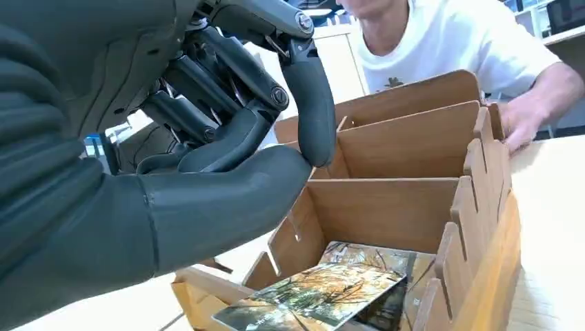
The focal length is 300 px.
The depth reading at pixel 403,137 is 7.7 inches.
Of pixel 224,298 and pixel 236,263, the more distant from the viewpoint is pixel 236,263.
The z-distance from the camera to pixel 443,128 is 7.0 inches.
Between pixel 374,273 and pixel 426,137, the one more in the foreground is pixel 374,273.
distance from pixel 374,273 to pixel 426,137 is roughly 3.5 inches
